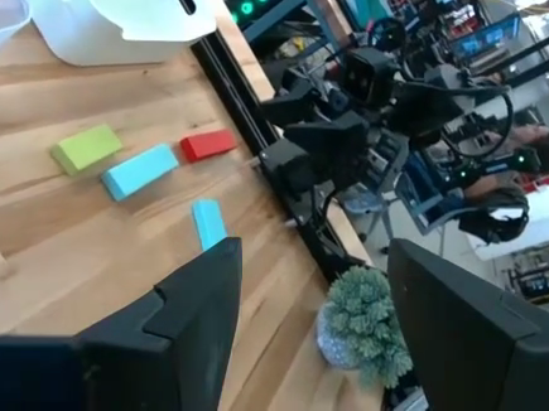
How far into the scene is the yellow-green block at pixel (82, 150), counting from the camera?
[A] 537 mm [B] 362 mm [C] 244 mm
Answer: B
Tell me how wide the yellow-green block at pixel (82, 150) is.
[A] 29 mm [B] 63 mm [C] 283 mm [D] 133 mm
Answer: A
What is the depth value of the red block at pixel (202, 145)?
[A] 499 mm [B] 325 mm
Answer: A
